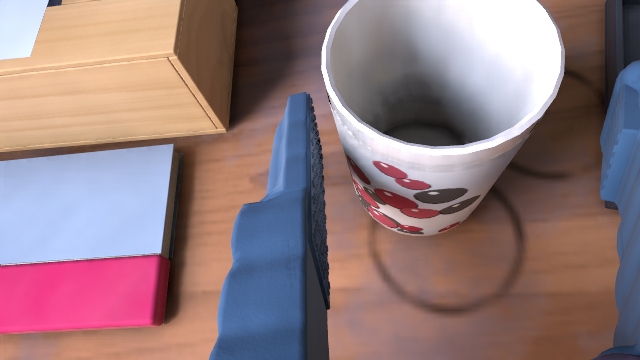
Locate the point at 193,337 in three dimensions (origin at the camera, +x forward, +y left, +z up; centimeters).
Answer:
(22.7, 6.6, -8.3)

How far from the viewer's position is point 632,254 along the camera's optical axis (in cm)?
11.3

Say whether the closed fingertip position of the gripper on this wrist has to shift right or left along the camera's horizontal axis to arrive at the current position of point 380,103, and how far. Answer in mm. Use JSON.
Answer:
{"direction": "right", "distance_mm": 33}

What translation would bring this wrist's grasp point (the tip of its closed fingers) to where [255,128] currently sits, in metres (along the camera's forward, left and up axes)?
(0.071, 0.040, 0.007)

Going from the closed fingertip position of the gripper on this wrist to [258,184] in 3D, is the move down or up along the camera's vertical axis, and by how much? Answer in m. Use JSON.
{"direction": "down", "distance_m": 0.028}

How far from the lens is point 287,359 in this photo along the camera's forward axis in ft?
0.30

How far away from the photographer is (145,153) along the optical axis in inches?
10.29

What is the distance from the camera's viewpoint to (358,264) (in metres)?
0.23

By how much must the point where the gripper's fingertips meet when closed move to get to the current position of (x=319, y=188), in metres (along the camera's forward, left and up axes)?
(-0.035, -0.001, -0.029)

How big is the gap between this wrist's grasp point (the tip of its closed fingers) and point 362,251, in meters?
0.07

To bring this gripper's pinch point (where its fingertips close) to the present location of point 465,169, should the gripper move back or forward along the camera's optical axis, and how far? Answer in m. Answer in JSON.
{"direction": "back", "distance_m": 0.059}

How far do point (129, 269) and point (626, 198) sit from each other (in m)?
0.23

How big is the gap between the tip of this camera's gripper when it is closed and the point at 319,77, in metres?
0.09

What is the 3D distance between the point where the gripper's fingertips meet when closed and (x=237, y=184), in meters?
0.08

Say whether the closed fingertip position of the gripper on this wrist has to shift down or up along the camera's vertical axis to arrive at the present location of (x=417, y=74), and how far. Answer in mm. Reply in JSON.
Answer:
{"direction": "up", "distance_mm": 27}

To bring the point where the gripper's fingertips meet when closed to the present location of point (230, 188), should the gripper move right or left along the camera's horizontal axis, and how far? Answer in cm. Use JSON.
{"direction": "left", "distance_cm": 5.2}

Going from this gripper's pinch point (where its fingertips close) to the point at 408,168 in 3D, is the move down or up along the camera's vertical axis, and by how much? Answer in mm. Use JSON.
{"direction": "down", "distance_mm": 22}

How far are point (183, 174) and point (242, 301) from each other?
0.18 metres

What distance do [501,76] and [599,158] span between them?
3.79 inches

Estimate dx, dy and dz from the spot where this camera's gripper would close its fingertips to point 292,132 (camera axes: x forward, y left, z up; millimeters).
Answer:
(-36, 9, -7)
